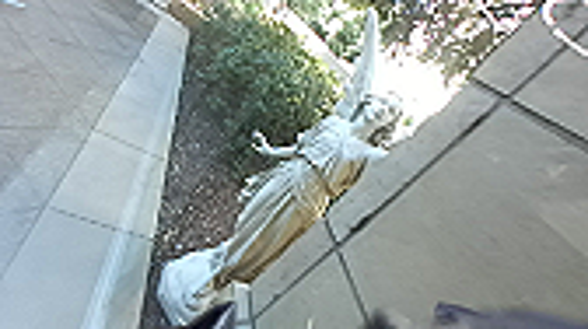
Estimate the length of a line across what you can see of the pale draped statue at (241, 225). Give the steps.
True span ≈ 116.7 cm
Opposite edges: (165, 307), (372, 88)
Span in the image = √((372 − 165)² + (307 − 88)²) = 301 px
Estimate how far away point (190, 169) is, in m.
2.08
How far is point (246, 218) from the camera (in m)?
1.21
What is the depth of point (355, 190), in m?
0.64
